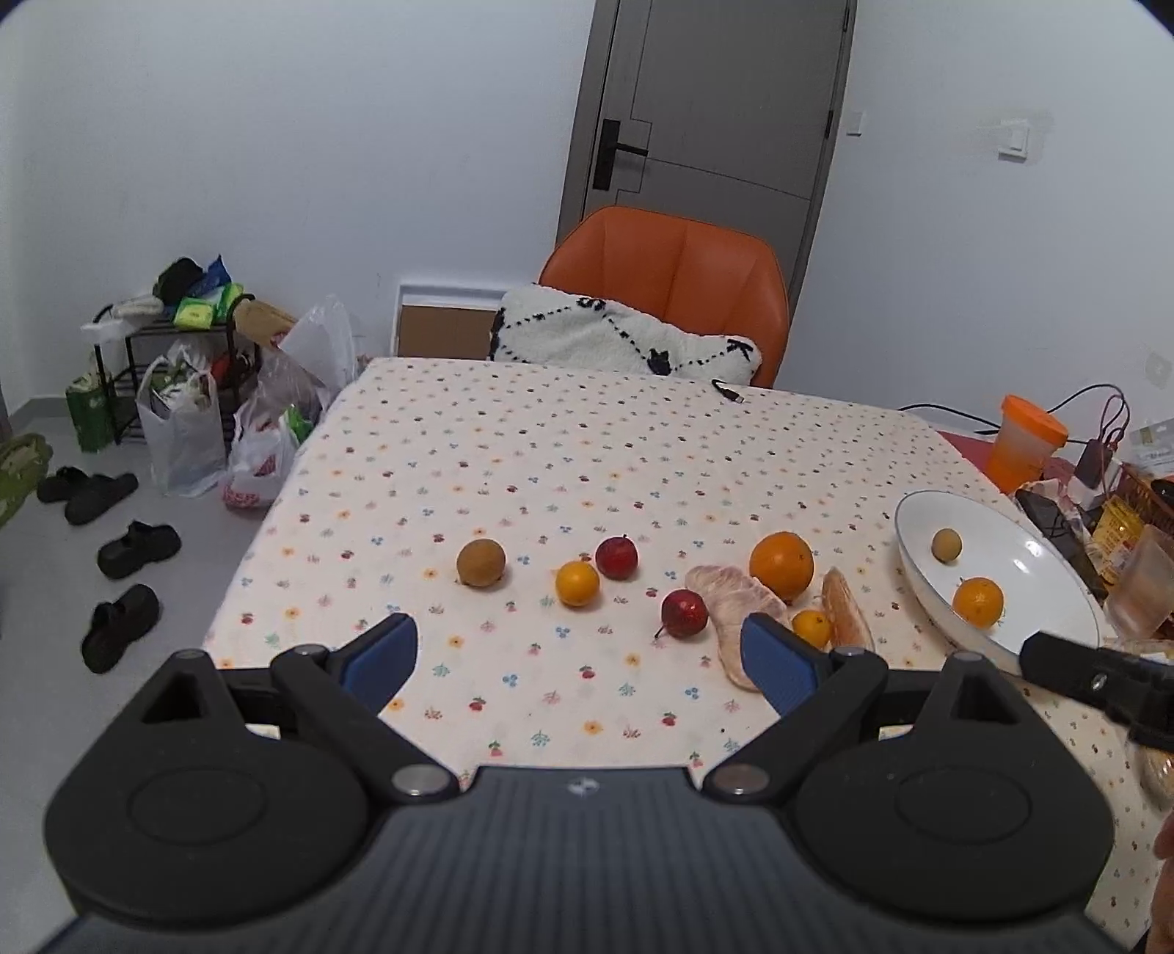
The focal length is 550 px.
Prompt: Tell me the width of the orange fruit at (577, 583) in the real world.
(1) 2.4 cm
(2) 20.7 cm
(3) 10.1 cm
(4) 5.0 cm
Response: (1) 2.4 cm

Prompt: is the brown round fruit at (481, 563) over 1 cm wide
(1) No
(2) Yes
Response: (2) Yes

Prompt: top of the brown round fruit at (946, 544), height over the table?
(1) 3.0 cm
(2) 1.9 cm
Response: (1) 3.0 cm

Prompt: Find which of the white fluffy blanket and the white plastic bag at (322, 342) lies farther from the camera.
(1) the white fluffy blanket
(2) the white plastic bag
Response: (2) the white plastic bag

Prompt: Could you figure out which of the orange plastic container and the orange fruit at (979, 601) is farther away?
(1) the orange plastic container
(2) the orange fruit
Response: (1) the orange plastic container

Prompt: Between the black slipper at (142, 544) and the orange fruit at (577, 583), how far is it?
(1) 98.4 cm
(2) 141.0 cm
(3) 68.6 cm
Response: (2) 141.0 cm

